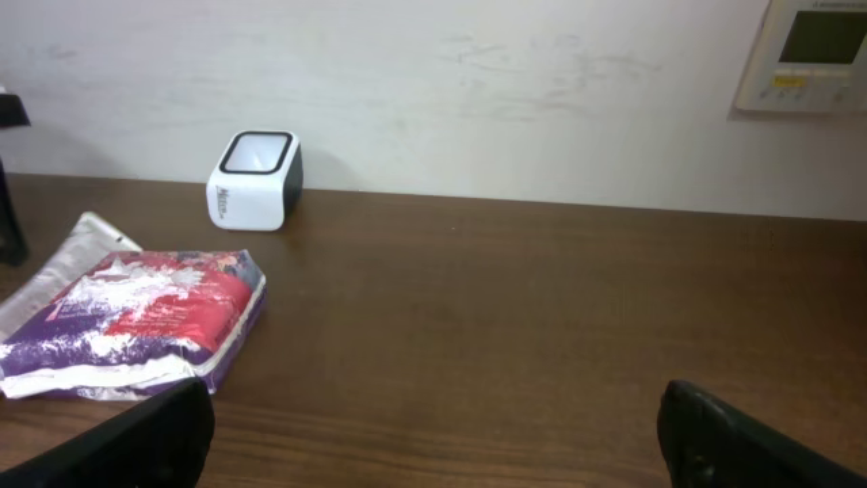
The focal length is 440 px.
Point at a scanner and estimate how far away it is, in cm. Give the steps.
Pixel: (255, 180)
Edges: (207, 180), (302, 180)
Apparent size = 302 - 207 = 95 px
True size ≈ 11.3 cm
Depth = focal length * true size / apparent size = 440 * 11.3 / 95 = 52.3 cm
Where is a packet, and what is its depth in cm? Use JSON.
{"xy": [136, 319], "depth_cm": 28.6}
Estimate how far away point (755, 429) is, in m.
0.070
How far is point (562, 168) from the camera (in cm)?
60.7
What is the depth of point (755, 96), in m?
0.535
